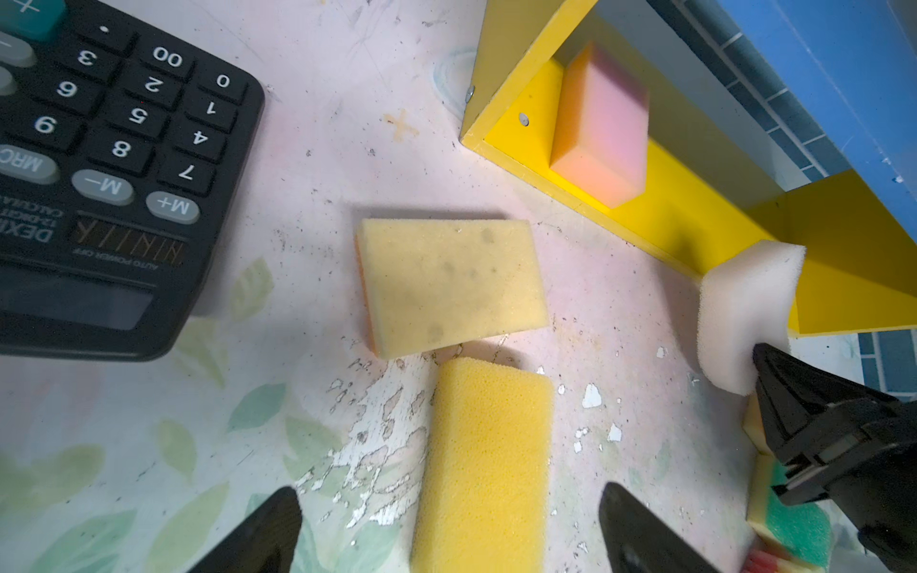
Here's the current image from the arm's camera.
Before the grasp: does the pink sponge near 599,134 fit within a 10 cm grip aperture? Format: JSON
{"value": true}

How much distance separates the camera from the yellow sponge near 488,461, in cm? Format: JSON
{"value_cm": 17.5}

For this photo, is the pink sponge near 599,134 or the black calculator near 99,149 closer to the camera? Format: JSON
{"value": "black calculator"}

